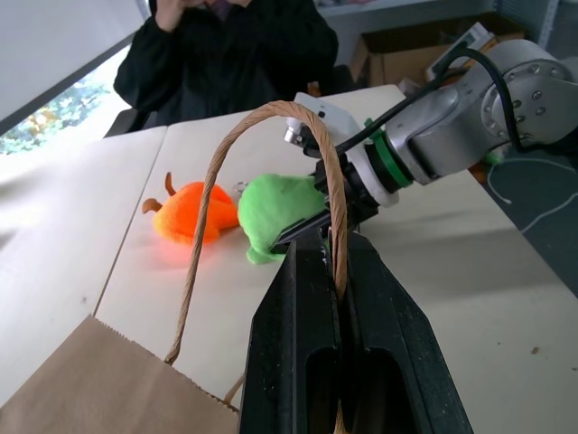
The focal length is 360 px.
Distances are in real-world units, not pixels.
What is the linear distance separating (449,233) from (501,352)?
0.389 feet

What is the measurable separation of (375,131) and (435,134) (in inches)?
1.83

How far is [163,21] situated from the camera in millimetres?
824

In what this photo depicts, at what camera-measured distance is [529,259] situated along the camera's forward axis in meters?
0.299

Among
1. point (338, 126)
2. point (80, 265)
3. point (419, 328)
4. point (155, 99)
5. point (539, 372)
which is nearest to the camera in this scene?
point (419, 328)

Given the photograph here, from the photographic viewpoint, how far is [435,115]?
0.827 ft

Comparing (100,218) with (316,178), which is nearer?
(316,178)

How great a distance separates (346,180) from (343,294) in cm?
22.8

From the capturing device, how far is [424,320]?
65 millimetres

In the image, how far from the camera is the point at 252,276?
0.327m

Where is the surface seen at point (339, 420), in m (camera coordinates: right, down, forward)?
(0.009, 0.038, 0.066)

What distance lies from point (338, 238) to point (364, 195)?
22.1 centimetres

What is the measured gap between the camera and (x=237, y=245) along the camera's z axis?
1.190 feet

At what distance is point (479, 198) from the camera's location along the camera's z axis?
14.33 inches

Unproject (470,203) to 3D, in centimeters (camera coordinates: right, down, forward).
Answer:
(18.3, -1.4, 36.0)

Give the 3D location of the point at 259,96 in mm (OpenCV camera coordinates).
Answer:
(-70, -290, 846)

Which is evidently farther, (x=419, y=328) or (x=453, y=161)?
(x=453, y=161)

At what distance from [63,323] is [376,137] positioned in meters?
0.326

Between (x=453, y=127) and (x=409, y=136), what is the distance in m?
0.031

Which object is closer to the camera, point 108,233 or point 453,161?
point 453,161

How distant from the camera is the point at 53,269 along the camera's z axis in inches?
15.24

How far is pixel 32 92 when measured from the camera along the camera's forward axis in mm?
981

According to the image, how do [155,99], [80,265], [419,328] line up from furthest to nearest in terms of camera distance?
[155,99] > [80,265] > [419,328]
